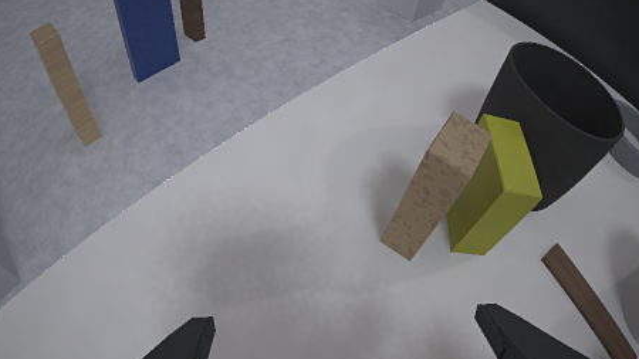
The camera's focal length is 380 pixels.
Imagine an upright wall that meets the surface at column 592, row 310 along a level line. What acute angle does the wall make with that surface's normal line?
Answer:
1 deg
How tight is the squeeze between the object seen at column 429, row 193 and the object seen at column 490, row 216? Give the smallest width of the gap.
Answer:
10mm
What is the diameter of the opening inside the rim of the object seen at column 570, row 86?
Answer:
91mm
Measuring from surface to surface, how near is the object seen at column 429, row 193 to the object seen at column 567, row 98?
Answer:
54mm
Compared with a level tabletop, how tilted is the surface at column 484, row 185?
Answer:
90 deg
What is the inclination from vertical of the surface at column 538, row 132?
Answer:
0 deg
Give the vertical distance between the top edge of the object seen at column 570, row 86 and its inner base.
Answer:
80mm
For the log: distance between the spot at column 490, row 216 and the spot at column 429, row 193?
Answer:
45mm
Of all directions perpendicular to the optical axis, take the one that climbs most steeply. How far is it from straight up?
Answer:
53 deg
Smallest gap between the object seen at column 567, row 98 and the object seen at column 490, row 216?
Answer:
6mm
